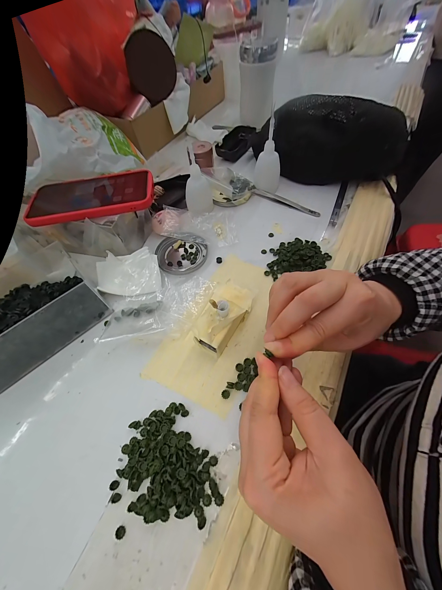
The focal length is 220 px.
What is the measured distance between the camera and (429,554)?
0.14 m

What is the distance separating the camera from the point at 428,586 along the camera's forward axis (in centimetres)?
13.0

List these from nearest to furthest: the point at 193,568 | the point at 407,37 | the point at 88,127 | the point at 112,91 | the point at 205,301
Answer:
the point at 193,568 < the point at 205,301 < the point at 88,127 < the point at 112,91 < the point at 407,37

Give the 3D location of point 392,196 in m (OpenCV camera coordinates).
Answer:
(0.286, -0.164, 0.370)

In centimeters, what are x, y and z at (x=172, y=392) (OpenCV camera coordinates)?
(-5.3, 10.6, 24.2)

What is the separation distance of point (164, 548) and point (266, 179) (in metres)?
0.47

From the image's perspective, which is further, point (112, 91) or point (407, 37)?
point (407, 37)

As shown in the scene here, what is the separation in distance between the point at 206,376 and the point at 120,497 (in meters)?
0.13

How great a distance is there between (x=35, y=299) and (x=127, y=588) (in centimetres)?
27.9

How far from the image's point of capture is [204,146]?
15.30 inches

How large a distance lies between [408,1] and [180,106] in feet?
2.48

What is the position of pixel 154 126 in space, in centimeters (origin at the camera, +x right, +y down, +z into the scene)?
(-14.5, -36.8, 48.7)

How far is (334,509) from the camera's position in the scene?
0.12 meters

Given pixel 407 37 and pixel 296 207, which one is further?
pixel 407 37

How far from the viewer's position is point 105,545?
7.26 inches

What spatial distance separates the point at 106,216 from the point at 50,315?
139 millimetres

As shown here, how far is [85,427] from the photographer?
0.23m

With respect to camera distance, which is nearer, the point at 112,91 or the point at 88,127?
the point at 88,127

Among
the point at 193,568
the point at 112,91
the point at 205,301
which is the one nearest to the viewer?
the point at 193,568

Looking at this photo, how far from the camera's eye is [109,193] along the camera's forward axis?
0.997 ft

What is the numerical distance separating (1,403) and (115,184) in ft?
0.99

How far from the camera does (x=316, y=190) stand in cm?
40.8

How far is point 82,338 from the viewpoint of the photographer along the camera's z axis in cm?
28.3
